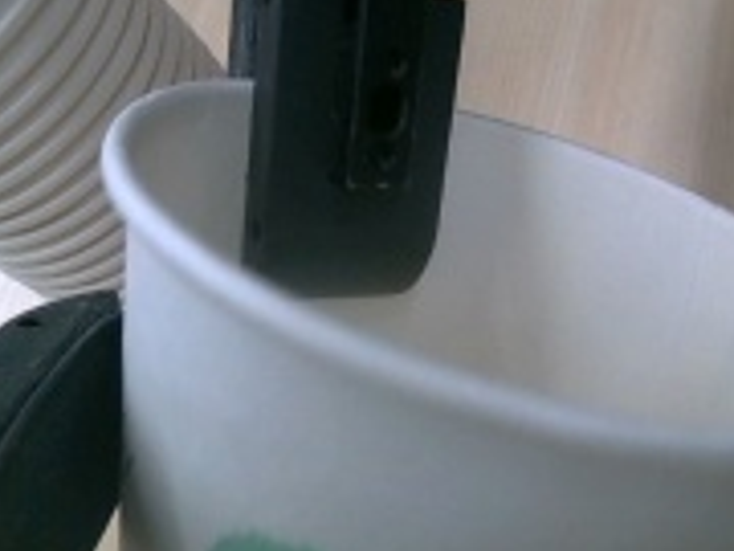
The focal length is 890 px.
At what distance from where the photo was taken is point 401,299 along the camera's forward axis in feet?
0.328

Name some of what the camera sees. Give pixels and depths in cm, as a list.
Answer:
- cup (470, 467): 5.3 cm

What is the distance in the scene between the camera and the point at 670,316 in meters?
0.094

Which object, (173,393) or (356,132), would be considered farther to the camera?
(356,132)

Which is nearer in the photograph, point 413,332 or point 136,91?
point 413,332

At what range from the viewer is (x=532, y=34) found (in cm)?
24.2

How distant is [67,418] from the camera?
0.075m

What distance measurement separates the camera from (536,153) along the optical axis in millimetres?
102

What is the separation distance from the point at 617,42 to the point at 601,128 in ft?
0.090

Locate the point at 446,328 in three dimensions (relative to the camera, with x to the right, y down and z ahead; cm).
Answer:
(0.9, 0.6, 10.1)

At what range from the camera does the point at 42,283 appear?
0.204 metres

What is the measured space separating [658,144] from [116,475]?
16.3 centimetres

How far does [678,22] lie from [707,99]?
0.089 ft

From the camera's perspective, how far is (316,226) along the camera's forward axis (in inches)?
3.52

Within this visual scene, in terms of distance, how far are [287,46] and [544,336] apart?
1.67 inches

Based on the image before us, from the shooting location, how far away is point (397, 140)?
8.8cm

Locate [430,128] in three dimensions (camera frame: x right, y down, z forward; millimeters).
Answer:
(6, -15, 89)

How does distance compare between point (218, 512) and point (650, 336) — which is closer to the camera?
point (218, 512)
